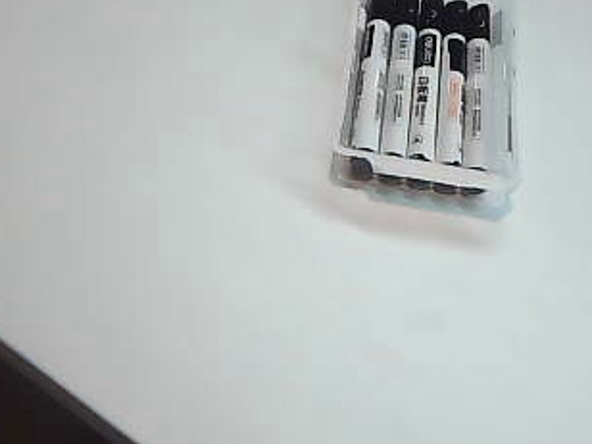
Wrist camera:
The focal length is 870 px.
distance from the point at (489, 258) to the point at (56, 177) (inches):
8.9
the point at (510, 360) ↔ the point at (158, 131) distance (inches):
8.7
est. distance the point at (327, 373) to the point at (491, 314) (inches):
3.6
